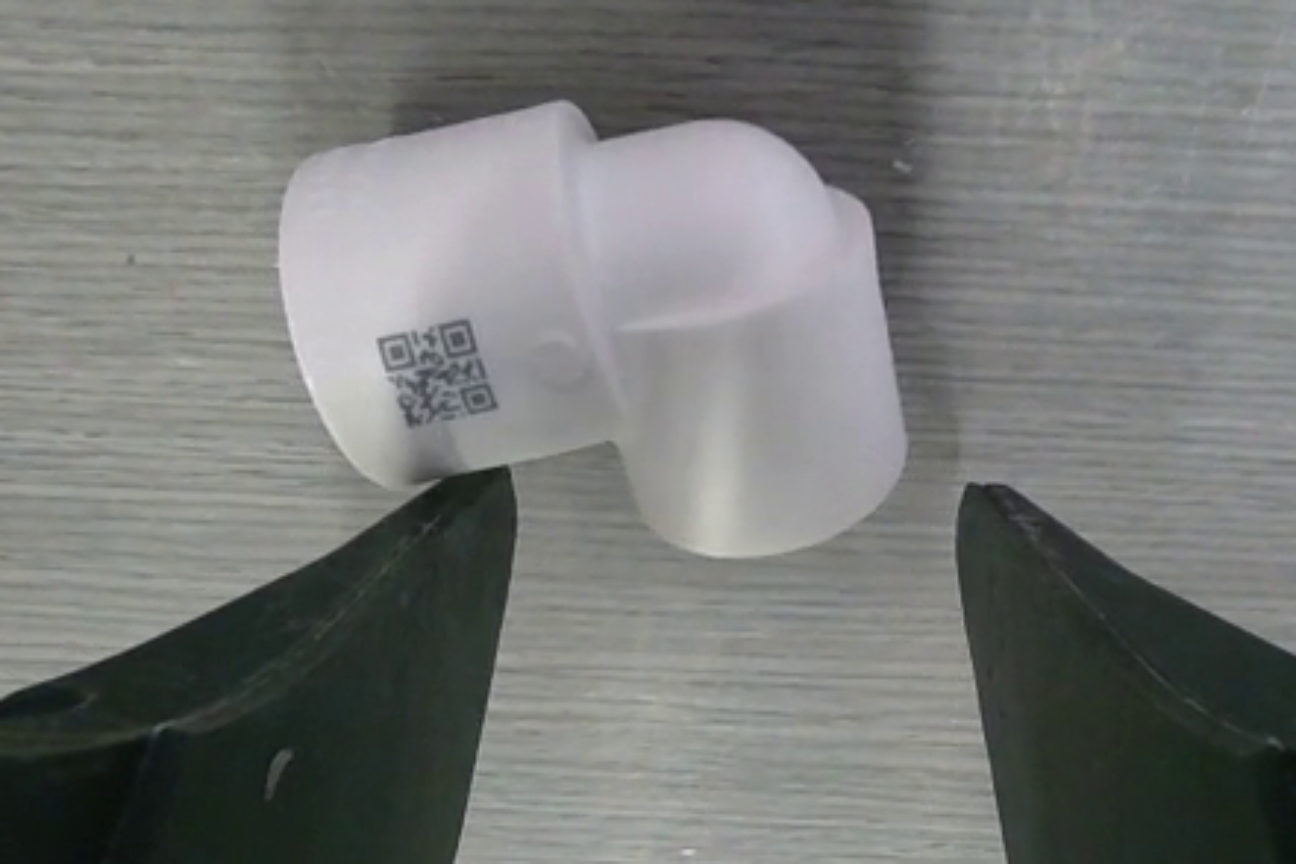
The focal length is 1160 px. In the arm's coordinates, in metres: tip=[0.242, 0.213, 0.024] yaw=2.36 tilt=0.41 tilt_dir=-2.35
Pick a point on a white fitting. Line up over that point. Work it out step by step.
White fitting: pixel (515, 286)
Spot straight below the gripper: (730, 468)
Offset right in the picture ≈ -0.020 m
Offset up in the picture ≈ 0.041 m
Picture right, in the arm's axes = (cos(yaw), sin(yaw)) = (cos(2.36), sin(2.36)) = (-0.710, 0.704)
Picture up, in the arm's axes = (-sin(yaw), cos(yaw)) = (-0.704, -0.710)
Move = offset right * picture right + offset up * picture up = -0.020 * (-0.710, 0.704) + 0.041 * (-0.704, -0.710) = (-0.015, -0.043) m
New position = tip + move = (0.242, 0.213) + (-0.015, -0.043) = (0.227, 0.170) m
Distance to move = sqrt((-0.015)^2 + (-0.043)^2) = 0.046 m
Lined up to begin with (within 0.02 m)? 0.046 >= 0.02, so no
